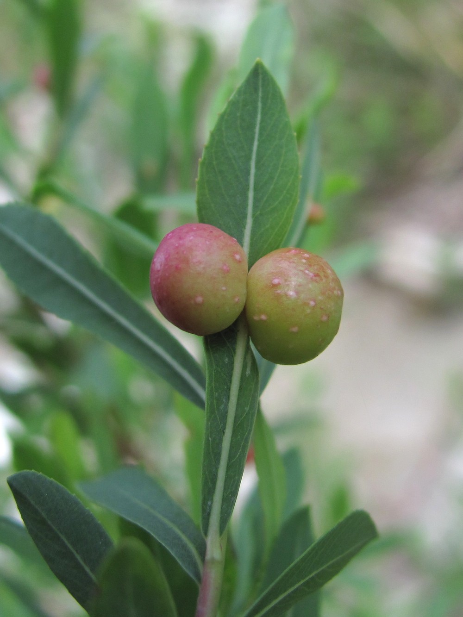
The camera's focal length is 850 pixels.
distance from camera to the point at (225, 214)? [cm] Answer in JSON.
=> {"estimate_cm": 6.7}
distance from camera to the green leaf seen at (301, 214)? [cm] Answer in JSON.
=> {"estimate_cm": 7.8}
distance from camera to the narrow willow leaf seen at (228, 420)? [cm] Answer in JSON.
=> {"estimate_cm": 6.5}
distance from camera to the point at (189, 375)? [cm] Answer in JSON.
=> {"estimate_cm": 7.5}
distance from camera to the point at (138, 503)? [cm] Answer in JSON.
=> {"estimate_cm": 7.2}
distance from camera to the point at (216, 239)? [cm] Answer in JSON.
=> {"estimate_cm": 6.3}
